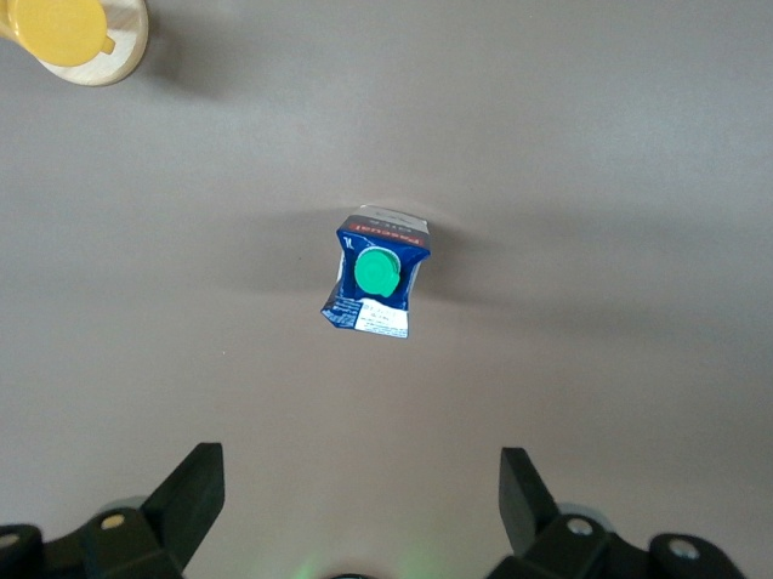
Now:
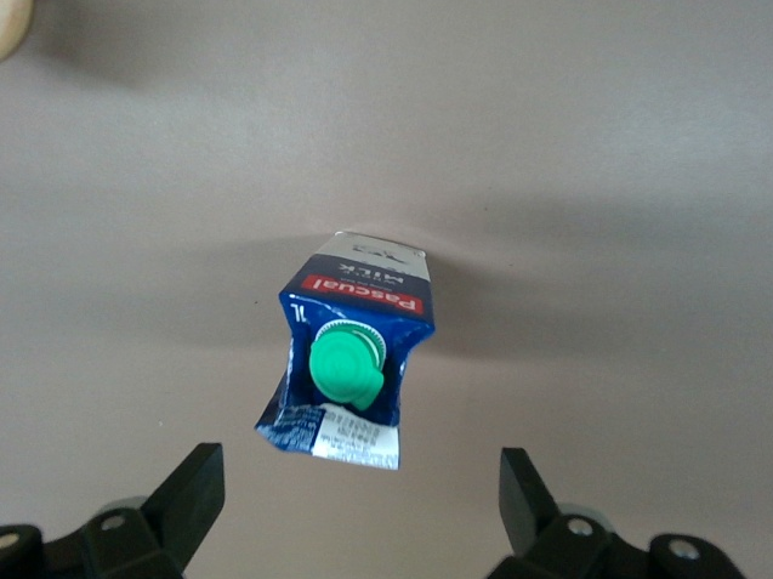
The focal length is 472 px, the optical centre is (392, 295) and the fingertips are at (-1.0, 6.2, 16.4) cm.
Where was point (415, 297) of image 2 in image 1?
[419, 238]
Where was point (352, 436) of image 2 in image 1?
[379, 317]
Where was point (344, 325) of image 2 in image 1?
[375, 250]
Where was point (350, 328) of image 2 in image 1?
[379, 251]
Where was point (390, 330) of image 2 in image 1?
[403, 254]
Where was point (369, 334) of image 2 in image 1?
[391, 255]
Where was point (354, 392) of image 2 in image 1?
[381, 287]
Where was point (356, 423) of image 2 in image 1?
[381, 310]
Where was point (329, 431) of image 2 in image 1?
[365, 315]
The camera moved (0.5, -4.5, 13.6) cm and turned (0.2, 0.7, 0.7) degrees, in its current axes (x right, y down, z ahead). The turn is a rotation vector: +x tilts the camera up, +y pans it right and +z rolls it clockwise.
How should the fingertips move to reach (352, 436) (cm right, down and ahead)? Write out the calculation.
Match in image 1: (379, 317)
Lens distortion: small
Corrected for the turn = (379, 317) rotated by (-0.2, -0.7, -0.7) degrees = (374, 319)
Shift in y = 319 - 436 = -117 px
Pixels from centre = 319 - 295 = 24 px
Depth = (focal length · move down - pixels from centre · move ahead) / shift = (472 · (-4.5) - 24 · 13.6) / (-117) = (-2124 - 326.4) / (-117) = -2450.4 / (-117) = 20.9 cm
Right of the camera = (x - centre x) · depth / focal length = (352 - 392) · 20.9 / 472 = -1.8 cm
Down from the camera = (y - centre y) · depth / focal length = (436 - 295) · 20.9 / 472 = 6.2 cm
From the fingertips = (right, down, depth) - fingertips = (-1.8, 6.2, 20.9) - (-1.0, 6.2, 16.4) = (-0.8, 0.0, 4.5) cm
Between the fingers? no
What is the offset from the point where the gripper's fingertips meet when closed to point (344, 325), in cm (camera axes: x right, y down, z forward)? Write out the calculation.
Match in image 1: (375, 250)
Lens distortion: small
Corrected for the turn = (375, 250) rotated by (-0.2, -0.7, -0.7) degrees = (369, 252)
Shift in y = 252 - 325 = -73 px
Pixels from centre = 252 - 295 = -43 px
Depth = (focal length · move down - pixels from centre · move ahead) / shift = (472 · (-4.5) - (-43) · 13.6) / (-73) = (-2124 - (-584.8)) / (-73) = -1539.2 / (-73) = 21.1 cm
Right of the camera = (x - centre x) · depth / focal length = (344 - 392) · 21.1 / 472 = -2.1 cm
Down from the camera = (y - centre y) · depth / focal length = (325 - 295) · 21.1 / 472 = 1.3 cm
From the fingertips = (right, down, depth) - fingertips = (-2.1, 1.3, 21.1) - (-1.0, 6.2, 16.4) = (-1.1, -4.9, 4.7) cm
Between the fingers? no
